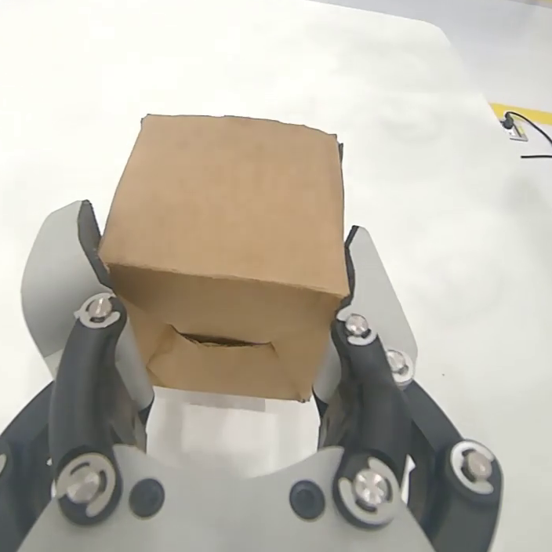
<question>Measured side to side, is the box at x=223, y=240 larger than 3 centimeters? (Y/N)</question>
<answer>Y</answer>
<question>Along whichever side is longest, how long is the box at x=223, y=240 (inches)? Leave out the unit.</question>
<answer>4.1</answer>
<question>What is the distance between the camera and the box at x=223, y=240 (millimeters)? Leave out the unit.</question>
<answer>100</answer>
